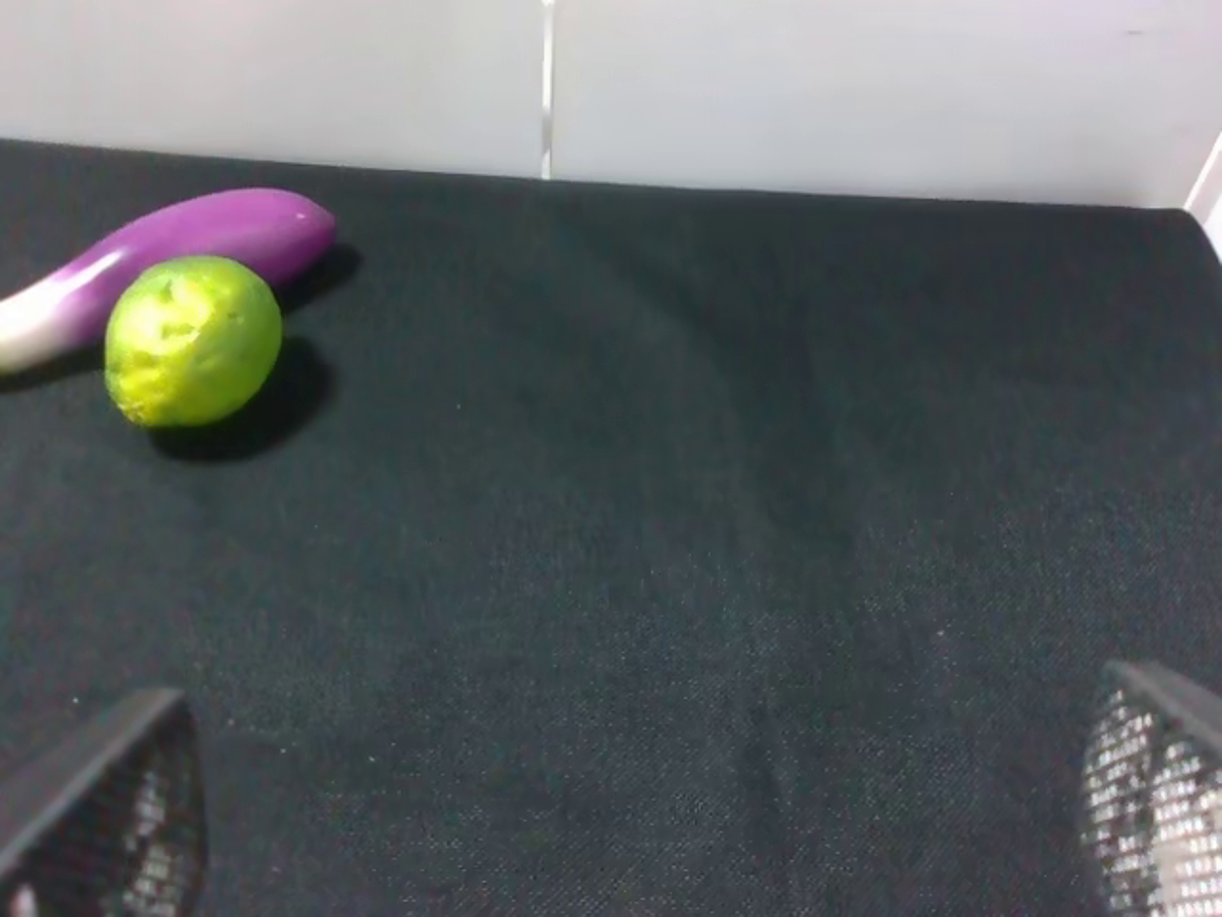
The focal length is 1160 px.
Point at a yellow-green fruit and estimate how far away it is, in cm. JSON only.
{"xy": [197, 329], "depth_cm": 47.8}
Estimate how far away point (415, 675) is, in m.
0.431
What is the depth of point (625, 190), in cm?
65.7
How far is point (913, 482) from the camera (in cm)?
51.7
